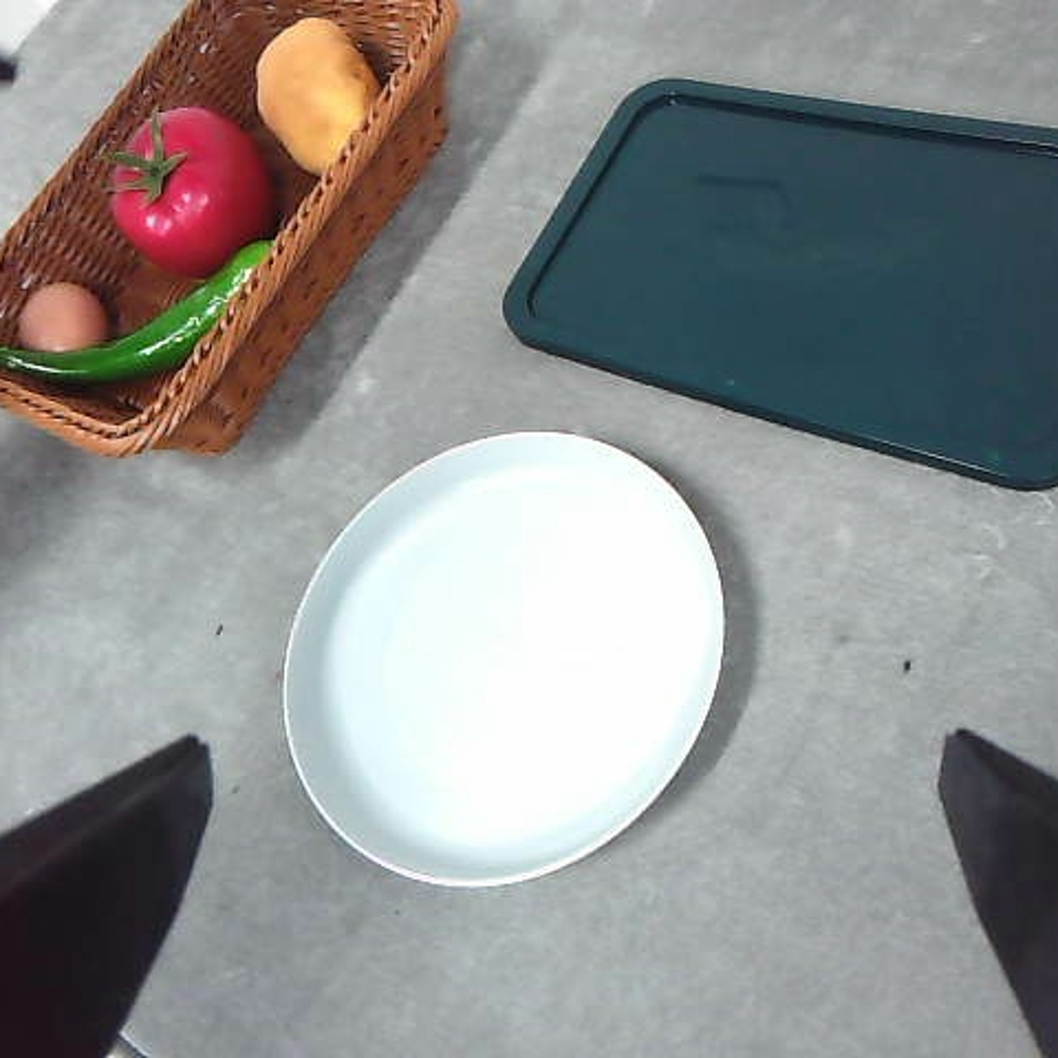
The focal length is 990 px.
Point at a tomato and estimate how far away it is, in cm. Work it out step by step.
Pixel: (192, 192)
Edges: (137, 247), (248, 137)
Size in pixels = √((248 − 137)² + (247 − 137)²) = 156 px
True size ≈ 8.3 cm
Distance from the camera = focal length × true size ÷ size in pixels = 990 × 8.3 ÷ 156 = 52.7 cm
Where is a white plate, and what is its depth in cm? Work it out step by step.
Pixel: (505, 644)
Edges: (335, 828), (673, 490)
Size in pixels = √((673 − 335)² + (828 − 490)²) = 478 px
True size ≈ 18.7 cm
Distance from the camera = focal length × true size ÷ size in pixels = 990 × 18.7 ÷ 478 = 38.7 cm
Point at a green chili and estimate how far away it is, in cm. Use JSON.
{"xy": [164, 342], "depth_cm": 48.7}
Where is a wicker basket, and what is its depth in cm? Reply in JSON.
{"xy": [197, 406], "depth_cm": 46.3}
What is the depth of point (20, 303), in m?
0.539
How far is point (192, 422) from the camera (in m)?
0.469
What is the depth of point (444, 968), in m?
0.364
